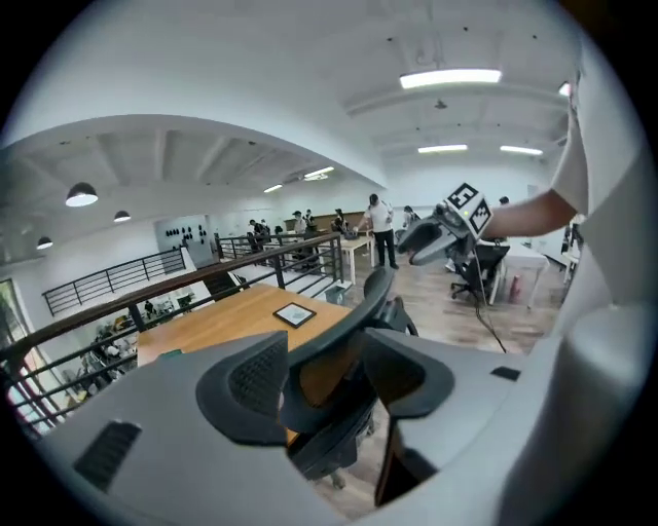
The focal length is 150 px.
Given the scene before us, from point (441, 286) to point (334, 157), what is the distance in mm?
2934

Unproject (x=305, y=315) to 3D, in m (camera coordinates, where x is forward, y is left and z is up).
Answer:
(0.809, 0.121, -0.303)

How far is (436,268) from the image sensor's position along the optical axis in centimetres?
327.9

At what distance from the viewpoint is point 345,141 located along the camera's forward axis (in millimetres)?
2566

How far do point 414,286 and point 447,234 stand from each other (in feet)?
9.195

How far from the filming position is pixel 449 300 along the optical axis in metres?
2.010

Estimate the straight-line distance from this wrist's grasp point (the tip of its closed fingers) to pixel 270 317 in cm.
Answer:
81.3

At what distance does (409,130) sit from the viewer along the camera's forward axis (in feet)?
10.565

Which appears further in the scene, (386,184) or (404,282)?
(386,184)

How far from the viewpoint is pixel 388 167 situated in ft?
16.007

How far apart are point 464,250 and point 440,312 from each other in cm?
213.1

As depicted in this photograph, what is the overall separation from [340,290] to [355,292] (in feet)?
1.942

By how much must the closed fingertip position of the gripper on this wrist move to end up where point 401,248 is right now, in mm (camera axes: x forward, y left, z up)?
(224, -160, 81)

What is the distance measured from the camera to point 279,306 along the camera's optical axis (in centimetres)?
91.8

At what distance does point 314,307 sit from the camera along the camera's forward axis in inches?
35.39

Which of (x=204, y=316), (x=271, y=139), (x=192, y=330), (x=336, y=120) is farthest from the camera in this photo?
(x=336, y=120)

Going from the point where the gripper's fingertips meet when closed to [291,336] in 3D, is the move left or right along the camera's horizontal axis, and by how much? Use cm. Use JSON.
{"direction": "left", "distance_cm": 17.8}

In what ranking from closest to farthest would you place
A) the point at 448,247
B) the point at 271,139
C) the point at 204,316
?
the point at 448,247 < the point at 204,316 < the point at 271,139

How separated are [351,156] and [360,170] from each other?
1.398 feet

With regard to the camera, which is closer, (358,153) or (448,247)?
(448,247)

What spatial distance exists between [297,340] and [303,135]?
219.1 cm

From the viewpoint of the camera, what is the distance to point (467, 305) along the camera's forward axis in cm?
178.2

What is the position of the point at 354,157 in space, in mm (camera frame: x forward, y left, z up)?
(2839, -539, 2128)

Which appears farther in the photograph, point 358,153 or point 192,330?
point 358,153

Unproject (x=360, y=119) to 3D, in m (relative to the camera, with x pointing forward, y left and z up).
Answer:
(2.889, -0.766, 3.350)

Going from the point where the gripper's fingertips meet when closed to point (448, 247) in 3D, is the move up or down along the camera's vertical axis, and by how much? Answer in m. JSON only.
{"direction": "up", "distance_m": 0.079}

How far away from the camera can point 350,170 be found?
2.766 metres
